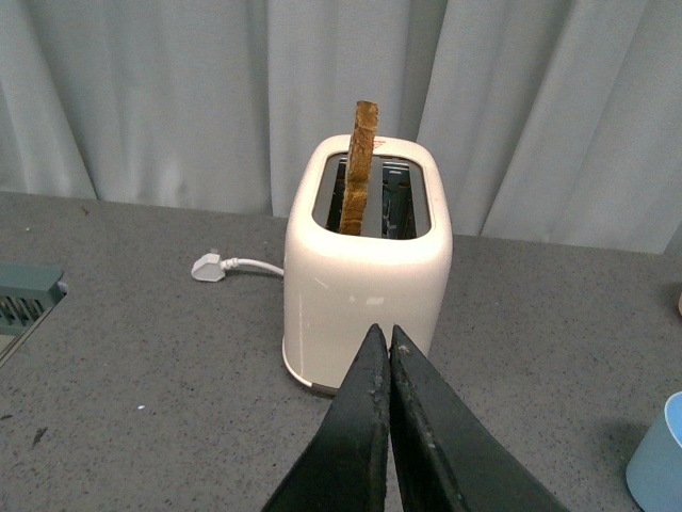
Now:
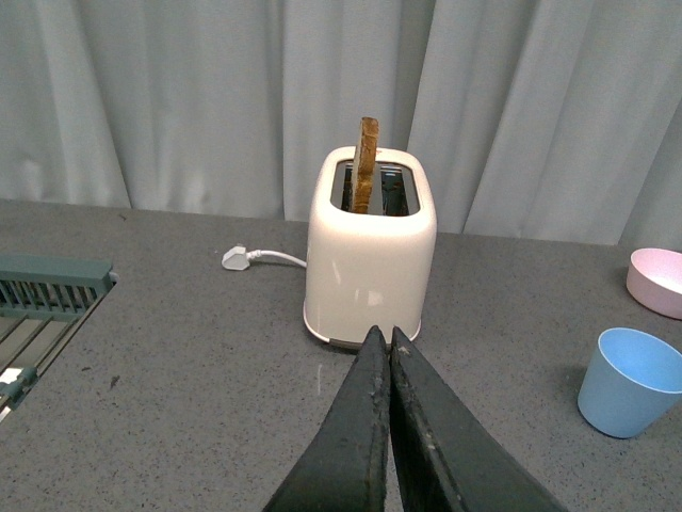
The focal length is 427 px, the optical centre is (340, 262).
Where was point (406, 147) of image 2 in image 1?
[416, 138]
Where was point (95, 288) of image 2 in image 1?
[40, 301]
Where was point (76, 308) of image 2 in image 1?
[23, 320]
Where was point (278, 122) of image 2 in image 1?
[263, 101]
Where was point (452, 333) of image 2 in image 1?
[466, 371]
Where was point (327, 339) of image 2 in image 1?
[309, 384]
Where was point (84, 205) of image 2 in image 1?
[42, 195]
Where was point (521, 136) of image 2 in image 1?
[558, 123]
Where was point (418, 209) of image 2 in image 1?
[428, 227]
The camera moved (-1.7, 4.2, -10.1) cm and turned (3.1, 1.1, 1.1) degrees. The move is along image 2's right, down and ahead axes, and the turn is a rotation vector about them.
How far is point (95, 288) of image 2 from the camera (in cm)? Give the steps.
Same point in image 1: (40, 301)
Lens distortion: small
Without the rotation = (40, 301) rotated by (-3.1, -1.1, -1.1) degrees = (27, 331)
Parallax in x = 27 - 95 = -68 px
Pixels from centre = 27 - 340 = -313 px
Depth = (focal length * move right - pixels from centre * move ahead) / parallax = (427 * (-1.7) - (-313) * (-10.1)) / (-68) = (-725.9 - 3161.3) / (-68) = -3887.2 / (-68) = 57.2 cm
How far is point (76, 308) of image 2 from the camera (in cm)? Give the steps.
Same point in image 1: (23, 320)
Lens distortion: small
Without the rotation = (23, 320) rotated by (-3.1, -1.1, -1.1) degrees = (8, 351)
Parallax in x = 8 - 76 = -68 px
Pixels from centre = 8 - 340 = -332 px
Depth = (focal length * move right - pixels from centre * move ahead) / parallax = (427 * (-1.7) - (-332) * (-10.1)) / (-68) = (-725.9 - 3353.2) / (-68) = -4079.1 / (-68) = 60.0 cm
